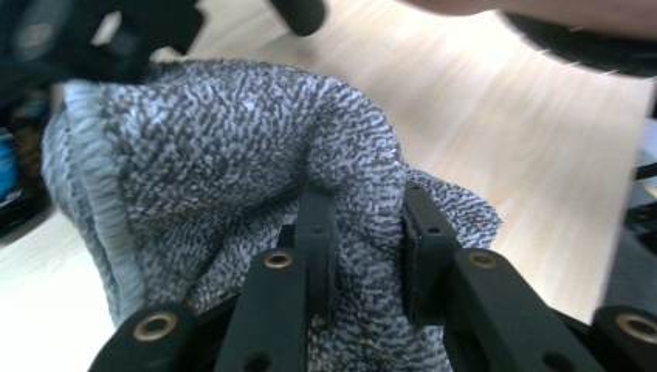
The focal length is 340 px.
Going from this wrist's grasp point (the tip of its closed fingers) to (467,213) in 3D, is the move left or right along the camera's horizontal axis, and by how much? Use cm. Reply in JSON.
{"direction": "right", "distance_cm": 3.2}

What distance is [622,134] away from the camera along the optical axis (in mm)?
235

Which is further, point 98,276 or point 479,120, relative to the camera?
point 479,120

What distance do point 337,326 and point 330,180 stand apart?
0.036 meters

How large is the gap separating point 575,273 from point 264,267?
183mm

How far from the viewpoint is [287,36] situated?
0.184 meters

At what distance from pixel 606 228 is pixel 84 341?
25.8 cm

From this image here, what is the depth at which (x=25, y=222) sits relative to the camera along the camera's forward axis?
0.116 m

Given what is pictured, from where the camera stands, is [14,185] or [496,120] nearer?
[14,185]

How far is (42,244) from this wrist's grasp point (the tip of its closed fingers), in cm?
11.0

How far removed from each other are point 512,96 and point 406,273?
188 mm

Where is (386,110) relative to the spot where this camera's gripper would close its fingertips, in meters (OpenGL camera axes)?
(0.022, 0.048, -0.069)

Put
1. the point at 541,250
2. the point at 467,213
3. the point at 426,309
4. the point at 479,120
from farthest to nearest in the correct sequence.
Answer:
1. the point at 479,120
2. the point at 541,250
3. the point at 467,213
4. the point at 426,309

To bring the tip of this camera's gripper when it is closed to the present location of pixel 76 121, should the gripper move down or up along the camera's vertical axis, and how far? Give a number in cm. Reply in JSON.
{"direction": "up", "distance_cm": 2.0}

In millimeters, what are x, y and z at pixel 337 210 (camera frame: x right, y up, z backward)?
(2, -6, -88)

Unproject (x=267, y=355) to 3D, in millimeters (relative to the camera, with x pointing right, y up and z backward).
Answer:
(-9, -24, -48)

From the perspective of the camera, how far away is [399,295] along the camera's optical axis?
8.0 centimetres

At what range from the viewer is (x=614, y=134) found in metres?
0.232

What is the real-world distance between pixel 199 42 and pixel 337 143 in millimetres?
120

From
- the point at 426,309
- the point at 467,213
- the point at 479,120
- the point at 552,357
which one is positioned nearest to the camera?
the point at 552,357

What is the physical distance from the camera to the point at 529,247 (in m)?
0.174

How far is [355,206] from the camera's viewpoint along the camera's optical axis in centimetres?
8.4

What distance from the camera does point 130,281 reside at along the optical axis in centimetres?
8.4

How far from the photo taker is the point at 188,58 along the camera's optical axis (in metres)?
0.161

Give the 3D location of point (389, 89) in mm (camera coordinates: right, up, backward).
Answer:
(34, 55, -189)

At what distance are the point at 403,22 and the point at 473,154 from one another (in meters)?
0.097
